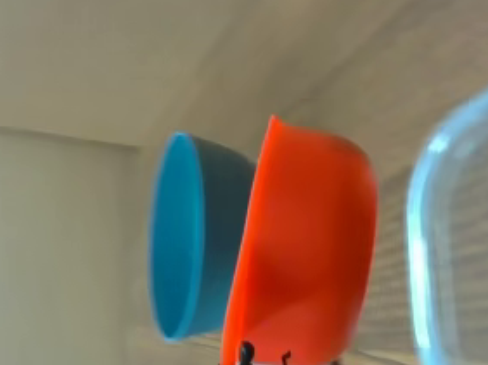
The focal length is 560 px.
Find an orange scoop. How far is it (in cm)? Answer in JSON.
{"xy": [307, 248], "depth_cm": 12.1}
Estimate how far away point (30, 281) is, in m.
1.134
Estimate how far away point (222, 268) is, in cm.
38.8
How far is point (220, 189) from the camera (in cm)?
39.3
